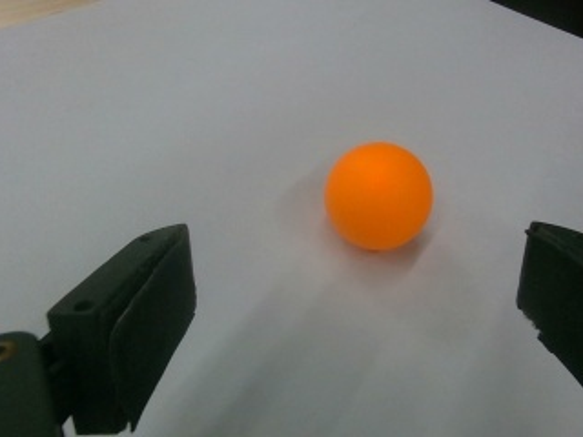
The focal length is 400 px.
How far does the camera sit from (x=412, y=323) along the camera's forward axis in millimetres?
137

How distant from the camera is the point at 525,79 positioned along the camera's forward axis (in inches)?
9.39

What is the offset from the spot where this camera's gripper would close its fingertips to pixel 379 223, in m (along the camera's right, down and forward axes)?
(0.013, -0.006, 0.020)

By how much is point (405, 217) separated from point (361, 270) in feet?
0.095

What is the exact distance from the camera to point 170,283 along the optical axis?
0.253 feet

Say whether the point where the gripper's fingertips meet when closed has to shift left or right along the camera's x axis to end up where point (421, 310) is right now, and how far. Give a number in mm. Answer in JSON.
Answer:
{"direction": "right", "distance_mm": 30}

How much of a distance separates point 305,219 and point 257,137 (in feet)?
0.171

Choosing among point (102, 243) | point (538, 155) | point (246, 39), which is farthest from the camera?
point (246, 39)

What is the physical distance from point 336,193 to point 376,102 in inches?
3.86

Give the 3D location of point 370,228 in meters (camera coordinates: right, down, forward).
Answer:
(0.027, 0.003, 0.135)

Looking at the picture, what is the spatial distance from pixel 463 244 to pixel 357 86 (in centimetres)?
11.0

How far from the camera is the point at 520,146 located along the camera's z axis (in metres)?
0.199

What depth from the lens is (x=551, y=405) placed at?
122mm

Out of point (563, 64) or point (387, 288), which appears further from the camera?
point (563, 64)

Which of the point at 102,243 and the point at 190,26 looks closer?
the point at 102,243

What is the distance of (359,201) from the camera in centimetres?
13.2

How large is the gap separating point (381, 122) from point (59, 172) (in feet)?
0.492

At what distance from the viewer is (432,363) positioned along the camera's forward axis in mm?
129

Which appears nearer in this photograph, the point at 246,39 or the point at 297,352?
the point at 297,352

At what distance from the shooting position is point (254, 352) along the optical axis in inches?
5.06

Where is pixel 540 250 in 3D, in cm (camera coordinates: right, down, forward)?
(4.9, 0.6, 7.5)

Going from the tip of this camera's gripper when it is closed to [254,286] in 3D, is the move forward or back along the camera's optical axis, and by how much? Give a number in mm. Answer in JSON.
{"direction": "forward", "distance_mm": 30}

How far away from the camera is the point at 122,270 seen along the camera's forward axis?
0.068m

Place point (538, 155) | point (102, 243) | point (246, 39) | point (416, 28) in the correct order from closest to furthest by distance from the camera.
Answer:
point (102, 243), point (538, 155), point (246, 39), point (416, 28)

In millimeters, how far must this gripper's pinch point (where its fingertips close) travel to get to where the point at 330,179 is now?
35

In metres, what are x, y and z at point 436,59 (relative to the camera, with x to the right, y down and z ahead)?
(0.092, -0.101, 0.244)

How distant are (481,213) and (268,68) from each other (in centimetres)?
13.9
